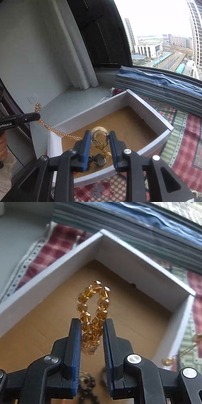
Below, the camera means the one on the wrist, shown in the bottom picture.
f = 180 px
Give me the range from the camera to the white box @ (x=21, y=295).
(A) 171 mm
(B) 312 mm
(B)
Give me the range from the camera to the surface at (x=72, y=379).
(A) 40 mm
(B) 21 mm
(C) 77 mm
(C)
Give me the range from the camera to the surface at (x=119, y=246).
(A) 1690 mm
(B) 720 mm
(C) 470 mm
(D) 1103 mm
(C)
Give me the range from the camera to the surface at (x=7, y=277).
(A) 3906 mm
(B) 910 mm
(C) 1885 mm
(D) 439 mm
(D)
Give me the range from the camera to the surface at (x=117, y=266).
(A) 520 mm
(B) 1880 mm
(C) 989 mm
(A)
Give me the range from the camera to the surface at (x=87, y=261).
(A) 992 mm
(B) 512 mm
(B)
